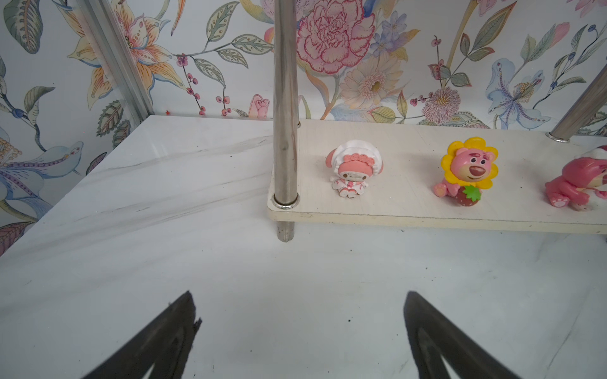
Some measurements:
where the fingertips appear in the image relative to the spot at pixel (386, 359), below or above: Above
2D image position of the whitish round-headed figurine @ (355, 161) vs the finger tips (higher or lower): Higher
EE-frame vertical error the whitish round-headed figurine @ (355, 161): Up 0.5 inches
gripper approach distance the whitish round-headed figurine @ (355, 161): 5.3 inches
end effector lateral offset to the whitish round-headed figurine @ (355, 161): Right 2.1 inches
